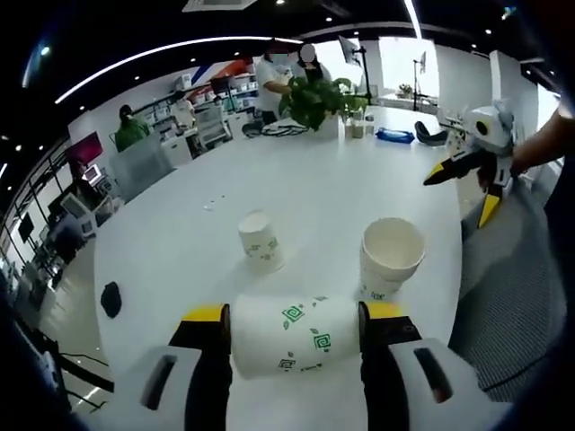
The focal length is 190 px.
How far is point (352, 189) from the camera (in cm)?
45.3
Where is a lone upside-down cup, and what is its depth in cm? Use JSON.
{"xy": [260, 240], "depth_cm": 27.0}
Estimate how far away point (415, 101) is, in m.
2.057
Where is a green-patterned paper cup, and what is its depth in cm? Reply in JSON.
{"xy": [295, 337], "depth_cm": 9.1}
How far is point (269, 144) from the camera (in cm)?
88.7
